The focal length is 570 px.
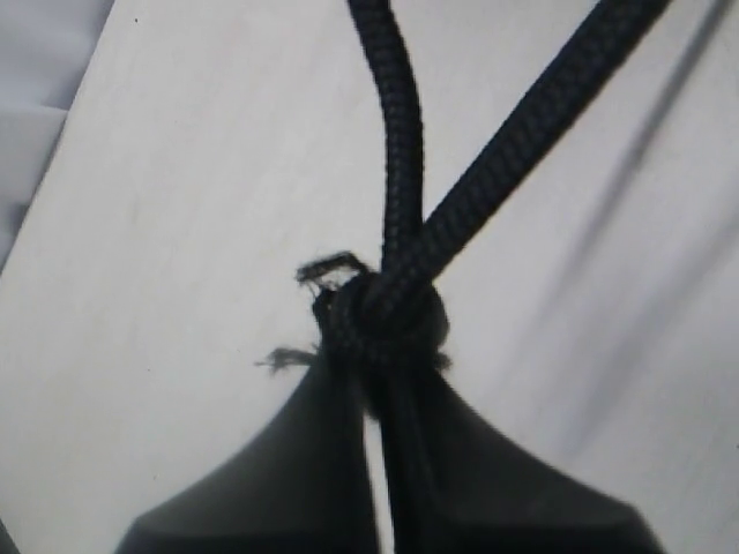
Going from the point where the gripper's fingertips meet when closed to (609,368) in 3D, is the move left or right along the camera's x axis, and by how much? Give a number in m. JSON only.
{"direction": "right", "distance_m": 0.088}

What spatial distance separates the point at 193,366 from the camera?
328 mm

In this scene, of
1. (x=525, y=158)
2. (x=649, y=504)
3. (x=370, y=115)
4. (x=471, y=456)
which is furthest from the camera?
(x=370, y=115)

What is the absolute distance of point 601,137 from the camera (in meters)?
0.225

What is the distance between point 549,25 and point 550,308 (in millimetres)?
119

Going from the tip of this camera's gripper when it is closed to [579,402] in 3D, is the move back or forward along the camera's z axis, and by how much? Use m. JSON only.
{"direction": "forward", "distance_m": 0.097}

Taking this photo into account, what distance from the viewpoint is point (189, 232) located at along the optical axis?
0.346 meters

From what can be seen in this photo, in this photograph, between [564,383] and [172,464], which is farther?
[172,464]

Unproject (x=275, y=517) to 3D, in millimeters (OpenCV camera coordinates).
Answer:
(-9, 26, 55)

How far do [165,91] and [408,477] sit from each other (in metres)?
0.362

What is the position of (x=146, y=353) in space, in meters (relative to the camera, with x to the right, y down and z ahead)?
(-0.136, 0.063, 0.351)

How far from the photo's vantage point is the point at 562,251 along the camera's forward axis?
22.7cm

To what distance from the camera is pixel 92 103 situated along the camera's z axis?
1.370ft

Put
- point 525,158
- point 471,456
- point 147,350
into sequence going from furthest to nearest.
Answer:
point 147,350
point 525,158
point 471,456

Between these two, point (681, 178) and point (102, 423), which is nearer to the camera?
point (681, 178)

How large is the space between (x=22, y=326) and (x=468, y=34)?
38.1cm

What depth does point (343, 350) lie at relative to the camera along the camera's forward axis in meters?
0.106

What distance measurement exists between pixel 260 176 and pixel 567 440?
0.205 metres

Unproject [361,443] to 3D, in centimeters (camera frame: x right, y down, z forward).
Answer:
(-0.1, 2.6, 7.6)

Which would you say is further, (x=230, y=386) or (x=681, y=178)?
(x=230, y=386)

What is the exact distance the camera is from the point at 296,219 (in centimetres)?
30.2

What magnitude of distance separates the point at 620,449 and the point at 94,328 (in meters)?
0.326

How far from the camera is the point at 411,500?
60mm

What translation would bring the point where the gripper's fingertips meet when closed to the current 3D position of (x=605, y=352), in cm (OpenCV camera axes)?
(8.7, 0.6, 9.4)

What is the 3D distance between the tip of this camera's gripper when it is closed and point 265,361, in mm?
192

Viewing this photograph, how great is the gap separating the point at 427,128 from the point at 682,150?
0.106 metres

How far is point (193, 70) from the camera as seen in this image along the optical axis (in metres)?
0.362
